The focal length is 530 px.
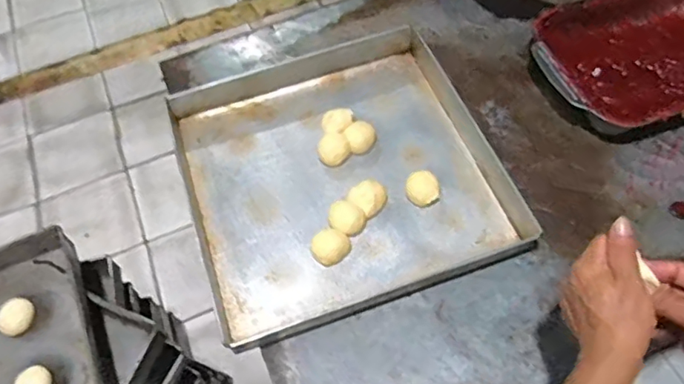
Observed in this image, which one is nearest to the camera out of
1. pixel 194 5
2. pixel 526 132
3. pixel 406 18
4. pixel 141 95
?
pixel 526 132

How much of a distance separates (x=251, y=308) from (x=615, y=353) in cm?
47.7

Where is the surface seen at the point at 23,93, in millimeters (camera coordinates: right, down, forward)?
(-1230, -379, 2059)

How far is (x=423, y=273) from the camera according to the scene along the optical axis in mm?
778

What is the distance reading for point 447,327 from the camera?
0.732 meters

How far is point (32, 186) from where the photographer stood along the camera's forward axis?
1795 millimetres

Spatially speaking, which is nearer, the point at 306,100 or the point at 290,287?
the point at 290,287

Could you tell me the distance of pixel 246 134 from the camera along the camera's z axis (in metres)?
0.927

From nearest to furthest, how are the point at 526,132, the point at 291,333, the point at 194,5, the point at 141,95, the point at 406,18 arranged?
the point at 291,333 < the point at 526,132 < the point at 406,18 < the point at 141,95 < the point at 194,5

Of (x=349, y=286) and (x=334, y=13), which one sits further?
(x=334, y=13)

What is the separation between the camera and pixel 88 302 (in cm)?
88.2

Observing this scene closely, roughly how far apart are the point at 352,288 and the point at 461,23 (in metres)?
0.577

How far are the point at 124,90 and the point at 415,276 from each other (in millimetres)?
1600

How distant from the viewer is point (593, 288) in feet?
1.596

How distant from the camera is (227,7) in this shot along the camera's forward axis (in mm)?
2172

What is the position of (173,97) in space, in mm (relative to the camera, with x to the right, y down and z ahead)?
(-292, -164, 927)

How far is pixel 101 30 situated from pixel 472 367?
2.061 meters

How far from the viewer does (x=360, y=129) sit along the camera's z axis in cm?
88.2

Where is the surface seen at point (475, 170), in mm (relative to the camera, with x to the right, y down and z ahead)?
(216, -34, 864)

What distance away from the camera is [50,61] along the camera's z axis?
7.041ft

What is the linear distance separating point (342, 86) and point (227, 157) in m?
0.238

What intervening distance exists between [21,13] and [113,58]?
606 mm

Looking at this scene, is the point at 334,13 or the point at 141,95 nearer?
the point at 334,13
